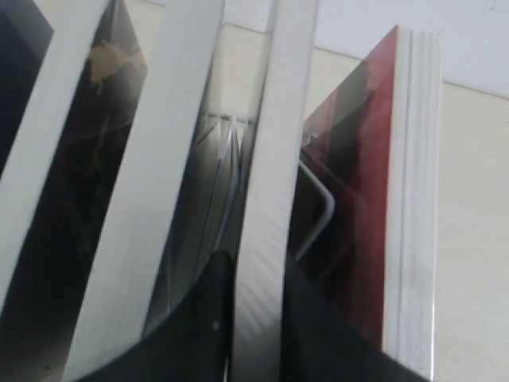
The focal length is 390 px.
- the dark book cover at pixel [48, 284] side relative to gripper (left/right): left
